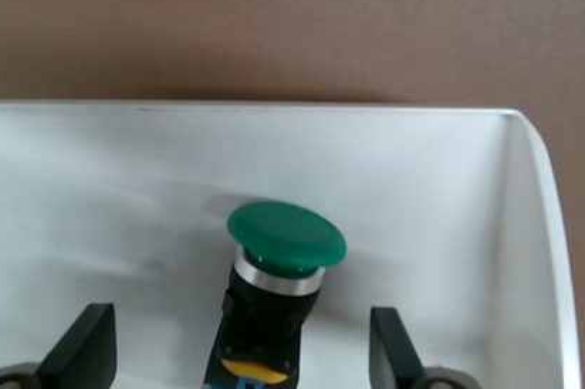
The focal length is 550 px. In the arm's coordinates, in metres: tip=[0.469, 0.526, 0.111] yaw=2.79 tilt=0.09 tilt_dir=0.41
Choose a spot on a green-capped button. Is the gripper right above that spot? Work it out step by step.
Green-capped button: at (283, 284)
Where the gripper would land: (250, 314)
Offset right in the image ≈ 0.010 m
Offset up in the image ≈ 0.010 m
Image right, in the arm's axes = (cos(yaw), sin(yaw)) = (cos(2.79), sin(2.79)) = (-0.939, 0.344)
Image up, in the arm's axes = (-sin(yaw), cos(yaw)) = (-0.344, -0.939)
Move = offset right * image right + offset up * image up = 0.010 * (-0.939, 0.344) + 0.010 * (-0.344, -0.939) = (-0.013, -0.006) m
Target = tip + move = (0.469, 0.526) + (-0.013, -0.006) = (0.456, 0.520) m
Distance to move = sqrt((-0.013)^2 + (-0.006)^2) = 0.014 m
Lined up (within 0.02 m)? 0.014 < 0.02, so yes
